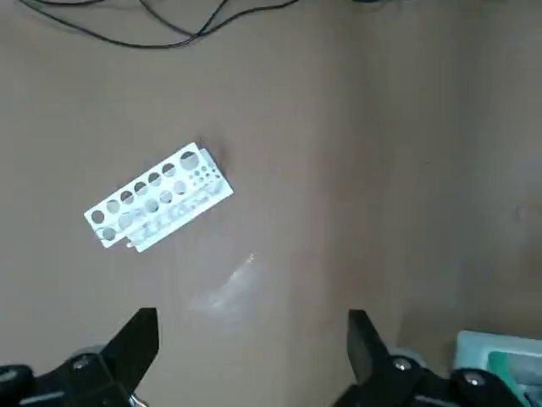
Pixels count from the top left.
Estimate depth: the spot at (56, 344). Use cm. Roughly is fine. Answer: 66
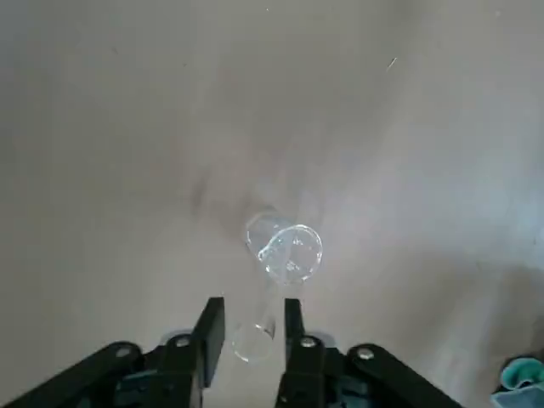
Estimate depth: the spot at (234, 228). Use cm. Roughly is fine. Answer: 29
